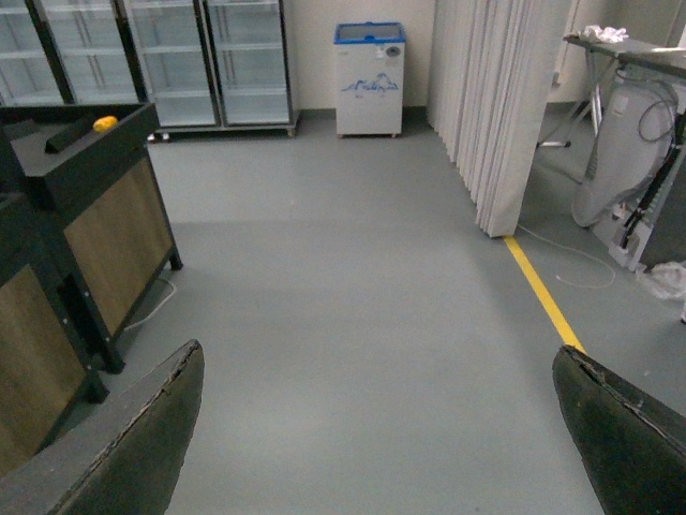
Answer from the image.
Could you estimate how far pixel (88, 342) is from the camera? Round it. 122 centimeters.
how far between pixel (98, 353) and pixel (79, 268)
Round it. 27 centimeters.
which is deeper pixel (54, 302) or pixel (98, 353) Pixel (98, 353).
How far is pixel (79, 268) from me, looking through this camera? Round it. 114 centimeters.
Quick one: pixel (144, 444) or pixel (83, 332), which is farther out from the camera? Pixel (83, 332).
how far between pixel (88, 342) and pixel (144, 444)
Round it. 135 centimeters.
